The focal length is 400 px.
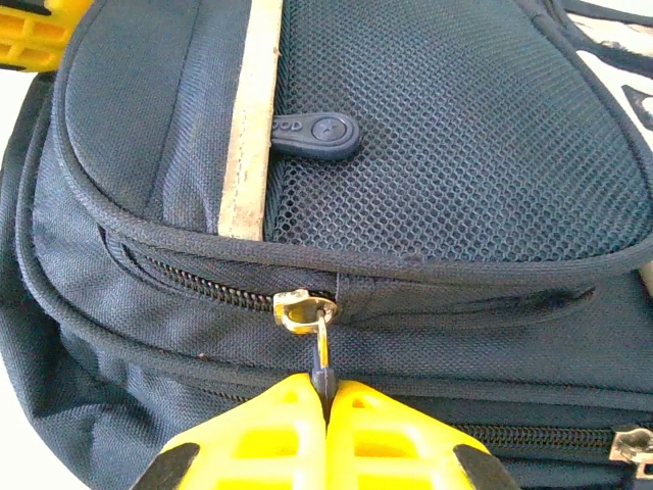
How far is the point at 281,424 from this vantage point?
2.79 inches

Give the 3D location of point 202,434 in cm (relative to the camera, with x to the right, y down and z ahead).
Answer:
(-2.1, 3.1, 6.7)

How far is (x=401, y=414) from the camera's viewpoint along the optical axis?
0.240 feet

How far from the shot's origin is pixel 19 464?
0.179 meters

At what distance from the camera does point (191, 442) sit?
0.064m

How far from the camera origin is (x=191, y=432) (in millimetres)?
68

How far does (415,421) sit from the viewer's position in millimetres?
71

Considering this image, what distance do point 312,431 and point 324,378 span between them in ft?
0.054

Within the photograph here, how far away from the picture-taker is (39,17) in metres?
0.149

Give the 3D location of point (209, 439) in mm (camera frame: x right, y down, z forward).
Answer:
(-19, 31, 65)

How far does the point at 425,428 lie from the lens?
2.70 inches

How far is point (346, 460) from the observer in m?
0.060

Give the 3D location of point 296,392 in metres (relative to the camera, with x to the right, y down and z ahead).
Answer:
(-0.006, 0.030, 0.083)
